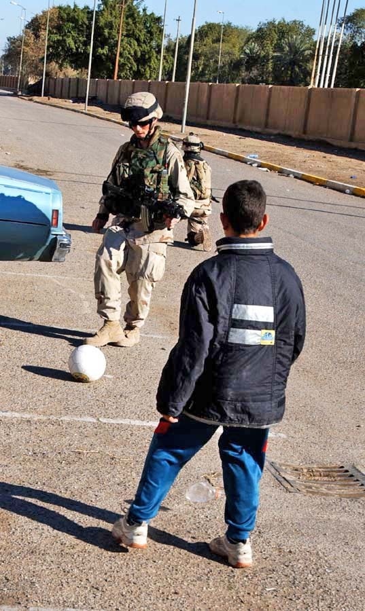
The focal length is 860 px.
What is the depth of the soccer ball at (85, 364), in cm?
563.3
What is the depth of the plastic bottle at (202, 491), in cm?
418.0
